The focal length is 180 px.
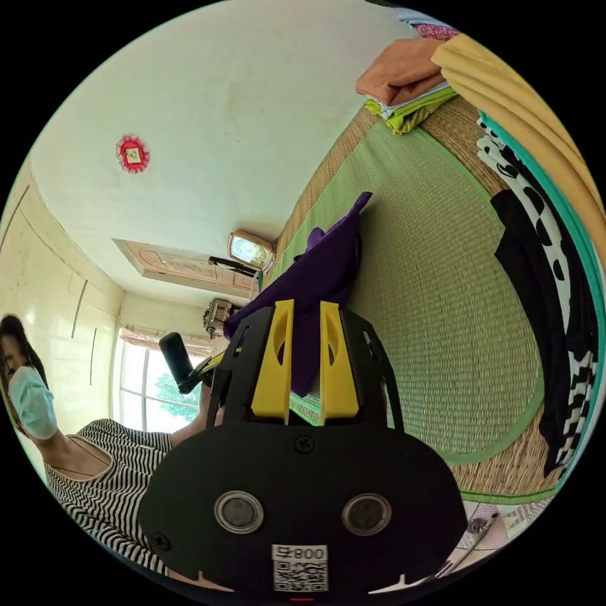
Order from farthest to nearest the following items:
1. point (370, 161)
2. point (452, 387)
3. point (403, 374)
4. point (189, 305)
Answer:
point (189, 305), point (370, 161), point (403, 374), point (452, 387)

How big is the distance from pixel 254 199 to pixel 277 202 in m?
0.15

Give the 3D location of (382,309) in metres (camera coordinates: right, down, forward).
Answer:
(0.127, 0.004, 0.278)

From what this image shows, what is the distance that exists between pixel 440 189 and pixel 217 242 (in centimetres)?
160.1

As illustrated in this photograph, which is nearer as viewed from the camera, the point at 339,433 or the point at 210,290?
the point at 339,433

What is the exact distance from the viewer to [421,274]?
21.6cm

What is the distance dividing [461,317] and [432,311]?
4.1 centimetres

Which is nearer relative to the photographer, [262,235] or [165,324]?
[262,235]

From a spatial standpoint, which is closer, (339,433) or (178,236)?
(339,433)

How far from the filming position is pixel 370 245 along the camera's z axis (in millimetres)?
334

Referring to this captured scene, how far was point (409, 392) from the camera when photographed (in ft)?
0.63

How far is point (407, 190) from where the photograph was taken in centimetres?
25.2

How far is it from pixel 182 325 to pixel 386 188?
151.60 inches

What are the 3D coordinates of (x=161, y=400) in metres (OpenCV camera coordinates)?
(-2.994, 1.937, 2.625)

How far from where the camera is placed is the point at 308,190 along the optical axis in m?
0.81

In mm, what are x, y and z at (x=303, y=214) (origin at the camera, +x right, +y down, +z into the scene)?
(-14, -475, 836)

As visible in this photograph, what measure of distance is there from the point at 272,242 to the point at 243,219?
0.997 ft

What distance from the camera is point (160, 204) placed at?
2.929 ft

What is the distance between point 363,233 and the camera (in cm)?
36.3

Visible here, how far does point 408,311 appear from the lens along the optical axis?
0.23 meters

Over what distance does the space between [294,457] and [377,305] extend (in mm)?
284

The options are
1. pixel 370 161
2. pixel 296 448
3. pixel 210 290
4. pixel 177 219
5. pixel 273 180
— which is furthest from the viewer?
pixel 210 290

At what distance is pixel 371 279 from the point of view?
0.32 metres
